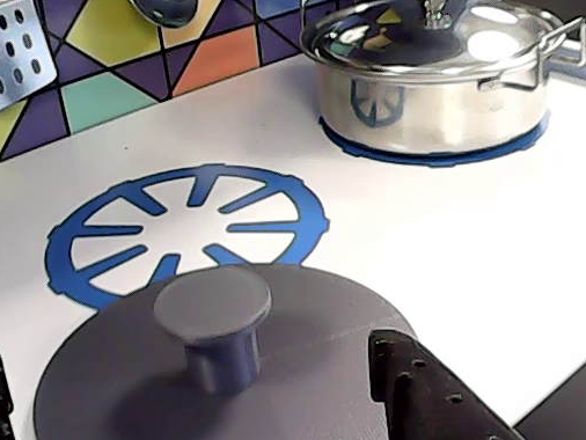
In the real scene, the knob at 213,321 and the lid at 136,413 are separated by 1.2 inches, point to point.
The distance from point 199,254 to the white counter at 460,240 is 3.3 inches.
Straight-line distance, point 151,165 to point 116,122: 2.4 inches.
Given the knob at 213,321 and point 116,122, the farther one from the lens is point 116,122.
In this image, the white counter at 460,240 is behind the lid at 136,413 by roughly 2.4 inches.
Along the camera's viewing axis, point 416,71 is 10.8 inches out.
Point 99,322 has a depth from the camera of 8.5 inches.
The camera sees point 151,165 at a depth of 12.5 inches.
